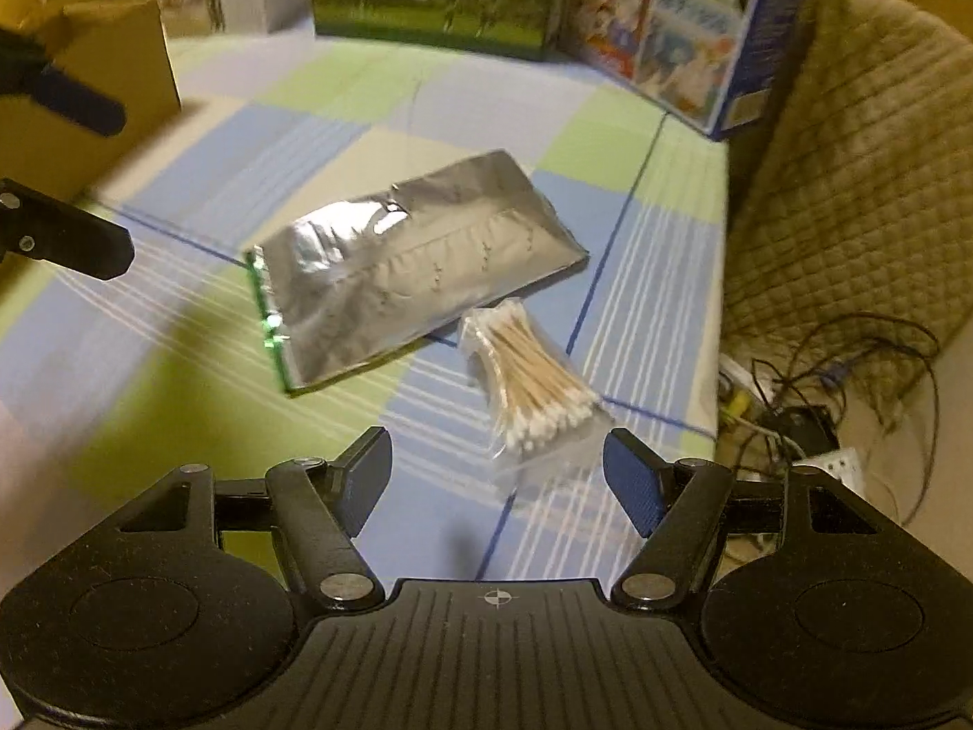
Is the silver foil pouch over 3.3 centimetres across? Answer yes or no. Yes.
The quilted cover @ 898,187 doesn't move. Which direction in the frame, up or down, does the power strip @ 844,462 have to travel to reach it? Up.
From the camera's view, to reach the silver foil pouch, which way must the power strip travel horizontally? Left.
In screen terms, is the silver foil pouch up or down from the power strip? Up.
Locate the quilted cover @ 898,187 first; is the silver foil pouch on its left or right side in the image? Left.
